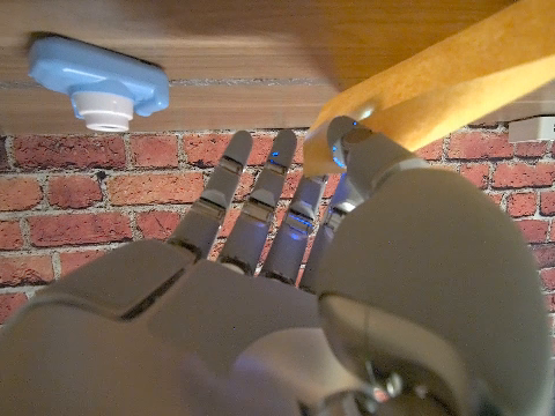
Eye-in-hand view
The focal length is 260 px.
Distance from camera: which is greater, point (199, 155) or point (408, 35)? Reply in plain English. Point (199, 155) is the more distant one.
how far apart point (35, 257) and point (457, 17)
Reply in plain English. That's roughly 71.5 cm.
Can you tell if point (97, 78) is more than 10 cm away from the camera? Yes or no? Yes.
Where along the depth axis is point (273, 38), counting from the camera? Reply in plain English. 18.4 cm, roughly.
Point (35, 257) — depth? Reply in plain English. 52.8 cm or so.
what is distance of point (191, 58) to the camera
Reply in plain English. Looks like 21.2 cm.
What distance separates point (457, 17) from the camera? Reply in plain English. Its depth is about 16.1 cm.
